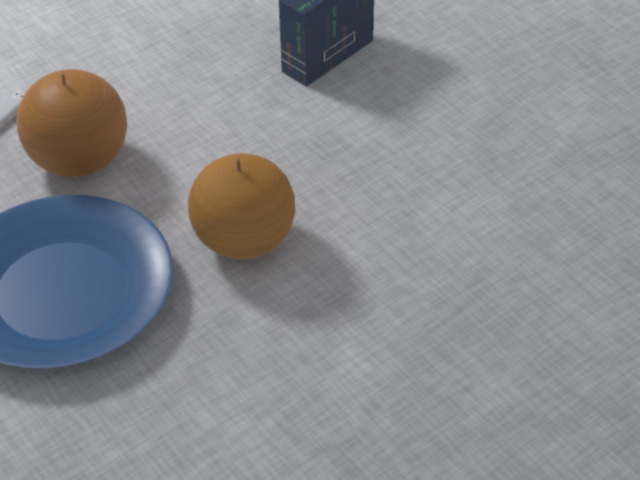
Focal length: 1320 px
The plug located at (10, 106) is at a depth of 1.050 m.
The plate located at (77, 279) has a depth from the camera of 0.929 m.
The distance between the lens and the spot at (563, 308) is 0.911 m.
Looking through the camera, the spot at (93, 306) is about 0.912 m away.
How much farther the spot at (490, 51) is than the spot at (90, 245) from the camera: 0.150 m.
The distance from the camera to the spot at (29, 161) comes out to 1.018 m.
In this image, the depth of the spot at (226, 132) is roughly 1.038 m.
